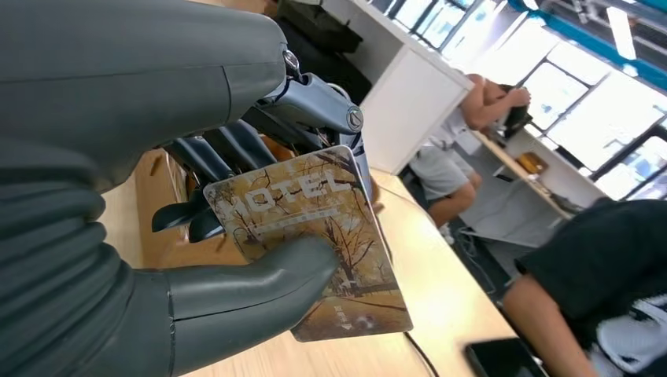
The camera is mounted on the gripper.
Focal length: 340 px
Input: Report the depth value at the surface at (305, 60). Give it in centimetres.
Output: around 73.5 cm
Input: Can you tell how far the surface at (346, 81) is from the camera (centimetres)?
Output: around 77.1 cm
Input: What's the distance between the surface at (346, 81) and the surface at (305, 60) (centimetres)?
Output: around 10.3 cm
